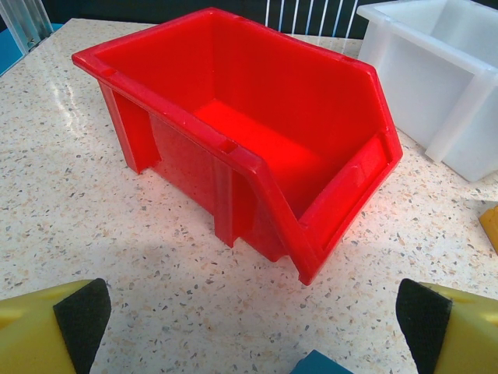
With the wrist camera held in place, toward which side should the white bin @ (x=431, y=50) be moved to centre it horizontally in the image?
left
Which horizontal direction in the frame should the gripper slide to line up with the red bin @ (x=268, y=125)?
right
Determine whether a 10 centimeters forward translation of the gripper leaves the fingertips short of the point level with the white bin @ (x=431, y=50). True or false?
true
